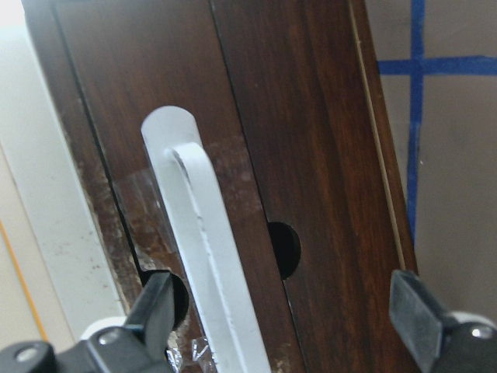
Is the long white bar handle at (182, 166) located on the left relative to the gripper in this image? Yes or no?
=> Yes
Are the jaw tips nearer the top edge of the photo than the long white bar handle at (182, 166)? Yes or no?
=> No.
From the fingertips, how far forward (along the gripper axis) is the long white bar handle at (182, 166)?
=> 21 millimetres forward.
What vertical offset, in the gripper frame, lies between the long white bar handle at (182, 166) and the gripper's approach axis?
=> Jog 44 millimetres up.
